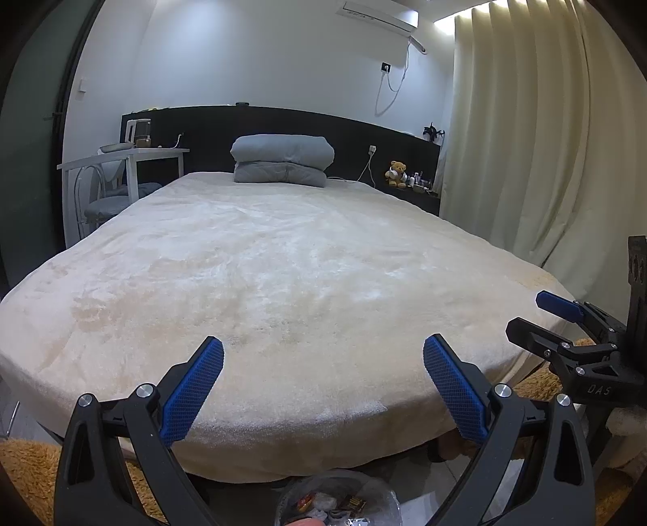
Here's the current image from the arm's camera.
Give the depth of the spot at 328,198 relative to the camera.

112.3 cm

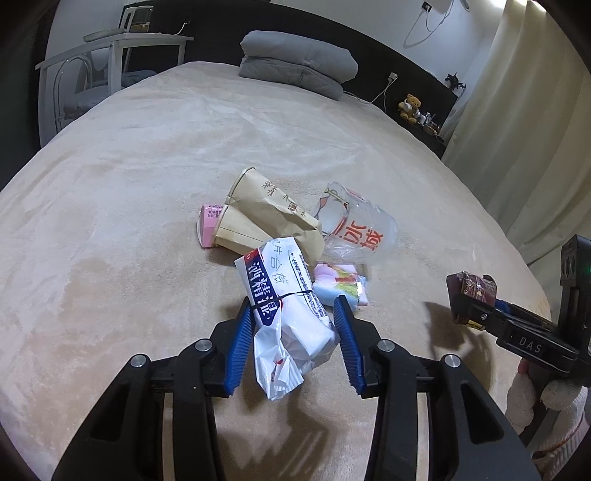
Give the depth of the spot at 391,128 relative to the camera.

97.5 cm

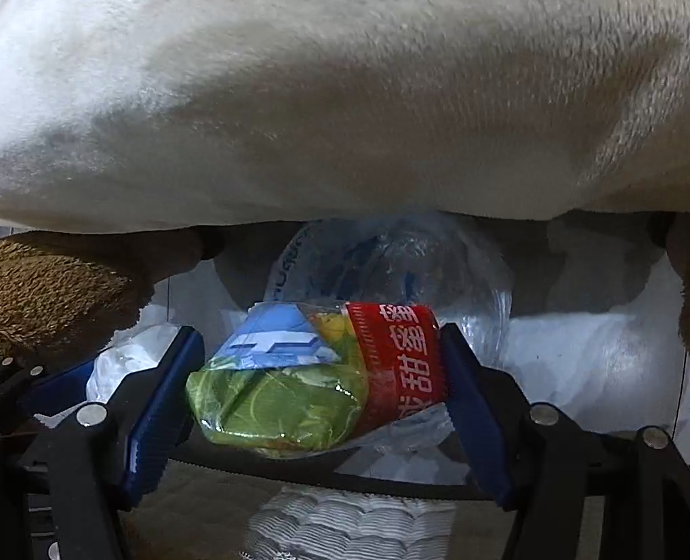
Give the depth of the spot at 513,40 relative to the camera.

7.6 cm

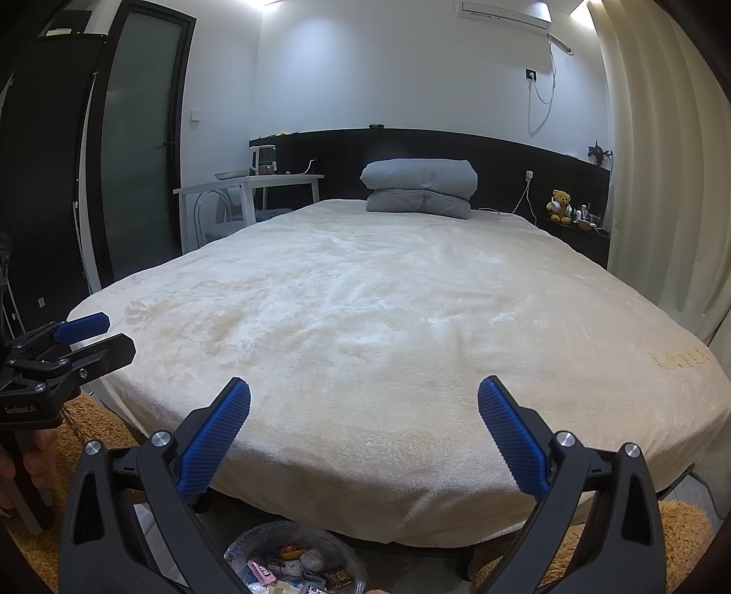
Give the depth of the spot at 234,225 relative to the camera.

160.3 cm

